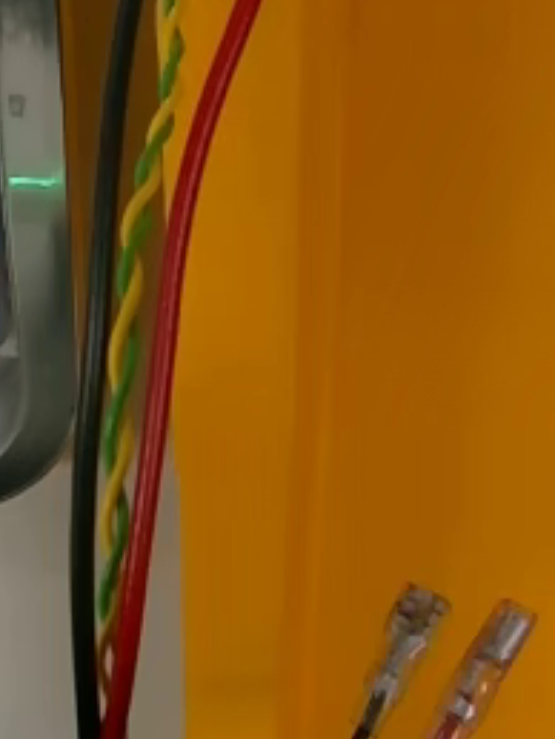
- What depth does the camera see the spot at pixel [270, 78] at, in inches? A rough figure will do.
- 5 in.
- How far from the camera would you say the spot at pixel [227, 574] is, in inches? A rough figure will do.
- 7 in.
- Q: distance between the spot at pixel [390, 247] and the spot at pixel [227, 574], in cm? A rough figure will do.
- 7 cm.
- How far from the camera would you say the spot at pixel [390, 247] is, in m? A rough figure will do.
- 0.21 m.
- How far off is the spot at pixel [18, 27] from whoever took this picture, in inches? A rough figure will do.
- 6 in.
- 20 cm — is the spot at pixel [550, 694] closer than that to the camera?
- No.
